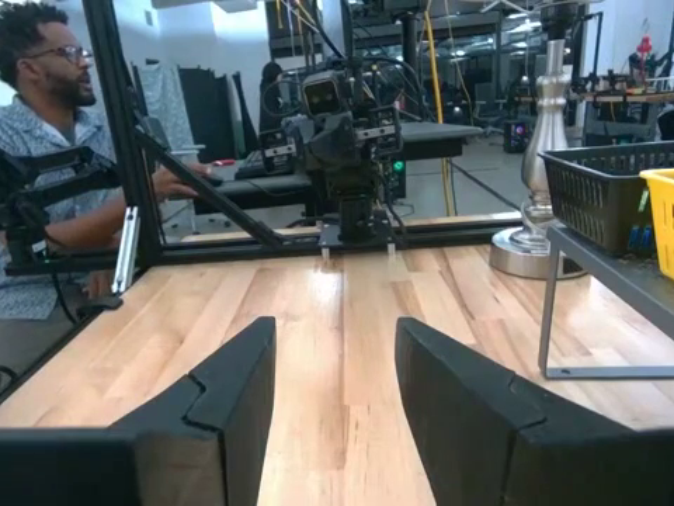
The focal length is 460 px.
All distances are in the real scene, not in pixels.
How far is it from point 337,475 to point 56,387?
0.307 metres

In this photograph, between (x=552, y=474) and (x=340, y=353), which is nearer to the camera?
(x=552, y=474)

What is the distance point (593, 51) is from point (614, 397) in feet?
14.195

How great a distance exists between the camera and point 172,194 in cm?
83.3

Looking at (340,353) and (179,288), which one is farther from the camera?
(179,288)

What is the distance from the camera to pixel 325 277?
2.119 ft

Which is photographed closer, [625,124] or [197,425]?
[197,425]

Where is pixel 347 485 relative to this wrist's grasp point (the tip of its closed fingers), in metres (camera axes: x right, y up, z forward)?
(0.005, -0.134, 0.191)

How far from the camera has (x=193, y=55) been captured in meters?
3.659

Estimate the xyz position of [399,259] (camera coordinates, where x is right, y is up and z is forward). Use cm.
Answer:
(9.1, -1.0, 69.0)

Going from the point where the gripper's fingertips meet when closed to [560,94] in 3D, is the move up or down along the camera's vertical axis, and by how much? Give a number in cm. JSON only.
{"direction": "up", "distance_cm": 21.3}

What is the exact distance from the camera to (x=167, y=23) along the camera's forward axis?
140.36 inches

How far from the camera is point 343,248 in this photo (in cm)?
73.5

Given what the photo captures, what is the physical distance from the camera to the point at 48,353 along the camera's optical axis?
500mm

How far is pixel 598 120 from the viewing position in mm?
3546

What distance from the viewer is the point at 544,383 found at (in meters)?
0.390

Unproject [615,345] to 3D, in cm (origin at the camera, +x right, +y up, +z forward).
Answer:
(25.2, -8.4, 43.4)

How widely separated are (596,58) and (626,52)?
0.676 feet

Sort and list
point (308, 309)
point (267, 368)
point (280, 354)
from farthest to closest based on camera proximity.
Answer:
point (308, 309)
point (280, 354)
point (267, 368)

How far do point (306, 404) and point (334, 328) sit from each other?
13.2 centimetres

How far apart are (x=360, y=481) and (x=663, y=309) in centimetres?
20.1

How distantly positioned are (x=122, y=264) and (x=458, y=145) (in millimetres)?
882

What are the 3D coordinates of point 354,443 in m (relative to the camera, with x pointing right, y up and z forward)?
(0.012, -0.140, 0.336)

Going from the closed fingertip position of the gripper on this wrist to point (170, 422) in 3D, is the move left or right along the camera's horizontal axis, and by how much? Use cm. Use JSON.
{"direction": "left", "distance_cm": 2.3}

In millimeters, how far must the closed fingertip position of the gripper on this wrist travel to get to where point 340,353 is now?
356

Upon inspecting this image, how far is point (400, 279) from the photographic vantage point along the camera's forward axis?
0.620 meters

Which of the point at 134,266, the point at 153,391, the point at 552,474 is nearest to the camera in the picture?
the point at 552,474
